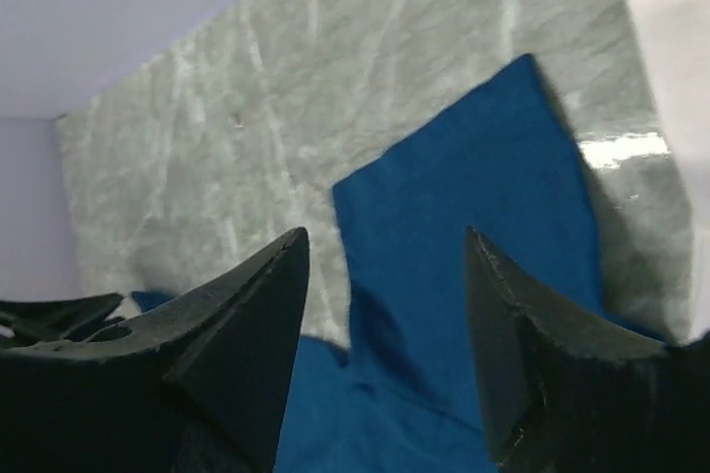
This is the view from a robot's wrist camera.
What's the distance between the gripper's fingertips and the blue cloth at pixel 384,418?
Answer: 22.4 centimetres in a straight line.
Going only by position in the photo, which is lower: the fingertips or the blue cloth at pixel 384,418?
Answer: The blue cloth at pixel 384,418 is lower in the photo.
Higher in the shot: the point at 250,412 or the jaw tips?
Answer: In the shot, the jaw tips appear higher than the point at 250,412.
